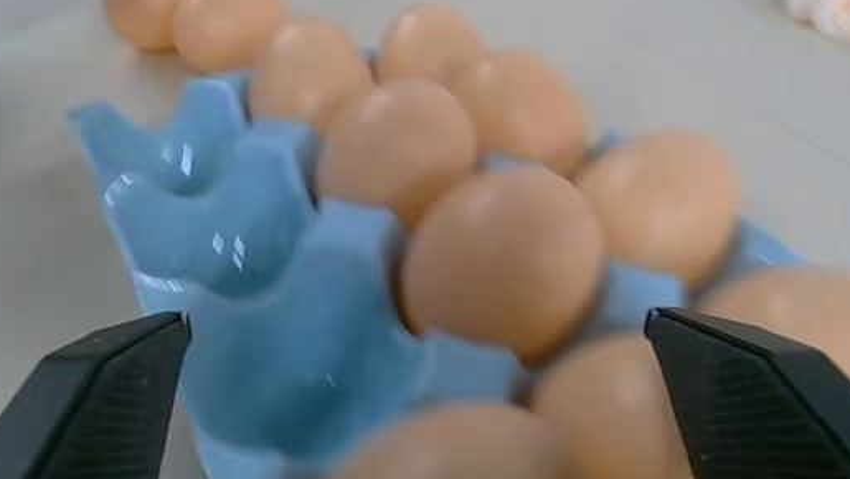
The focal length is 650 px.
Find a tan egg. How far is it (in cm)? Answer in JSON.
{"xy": [502, 268], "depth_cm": 14.9}
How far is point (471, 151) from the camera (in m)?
0.180
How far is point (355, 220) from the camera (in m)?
0.170
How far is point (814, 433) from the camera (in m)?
0.065
